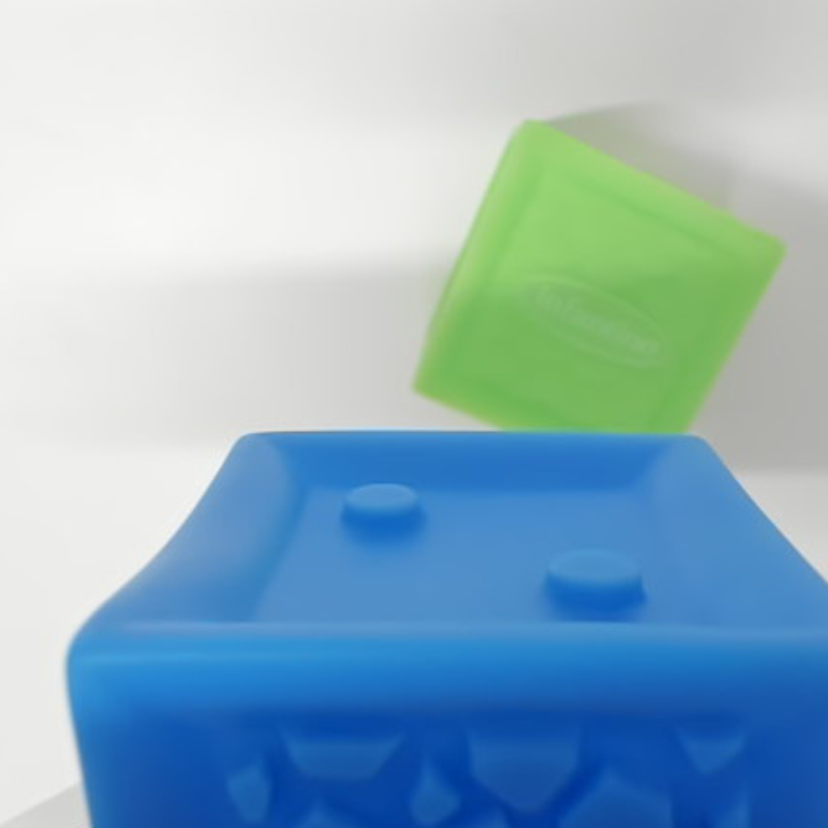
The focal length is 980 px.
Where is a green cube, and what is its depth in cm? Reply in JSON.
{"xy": [602, 291], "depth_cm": 18.2}
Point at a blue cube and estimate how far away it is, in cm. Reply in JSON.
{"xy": [443, 676], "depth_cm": 6.7}
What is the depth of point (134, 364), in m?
0.240
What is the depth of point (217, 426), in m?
0.244
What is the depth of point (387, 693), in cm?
6.7
